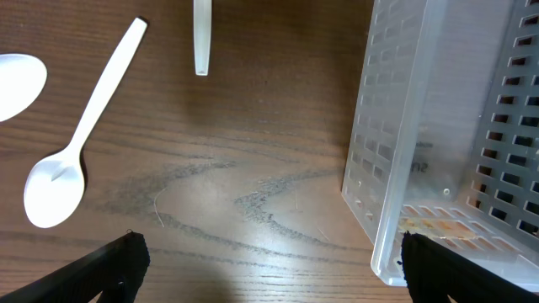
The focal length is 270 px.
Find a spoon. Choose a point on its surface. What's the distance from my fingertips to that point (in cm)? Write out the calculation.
Where the fingertips would meet: at (269, 248), depth ~ 9.5 cm
Spoon: at (23, 70), depth ~ 17.6 cm
Forward = object depth - fingertip depth = 17.6 - 9.5 = 8.1 cm
Right of the fingertips ~ -16.1 cm
Down from the fingertips ~ -8.7 cm
Straight-line distance = sqrt(forward**2 + right**2 + down**2) = sqrt(8.1**2 + (-16.1)**2 + (-8.7)**2) = 20.0 cm
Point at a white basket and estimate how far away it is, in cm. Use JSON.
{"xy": [446, 122], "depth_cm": 21.3}
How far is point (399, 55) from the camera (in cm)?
13.9
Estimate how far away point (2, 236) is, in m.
0.199
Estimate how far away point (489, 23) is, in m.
0.199
